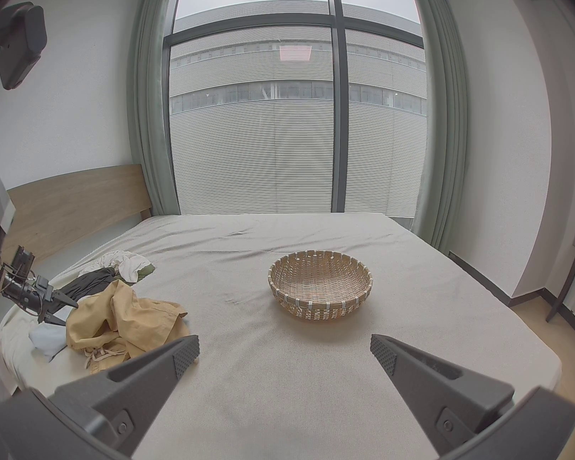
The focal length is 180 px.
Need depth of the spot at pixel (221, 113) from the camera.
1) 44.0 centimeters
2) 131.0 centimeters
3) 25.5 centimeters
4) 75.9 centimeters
2
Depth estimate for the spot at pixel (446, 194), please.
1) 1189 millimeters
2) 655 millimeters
1
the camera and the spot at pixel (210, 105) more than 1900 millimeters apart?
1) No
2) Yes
1
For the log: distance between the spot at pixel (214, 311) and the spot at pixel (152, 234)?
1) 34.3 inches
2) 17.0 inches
1
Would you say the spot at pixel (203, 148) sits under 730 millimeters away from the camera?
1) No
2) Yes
1
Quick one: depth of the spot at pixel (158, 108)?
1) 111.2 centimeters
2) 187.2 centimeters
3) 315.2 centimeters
1
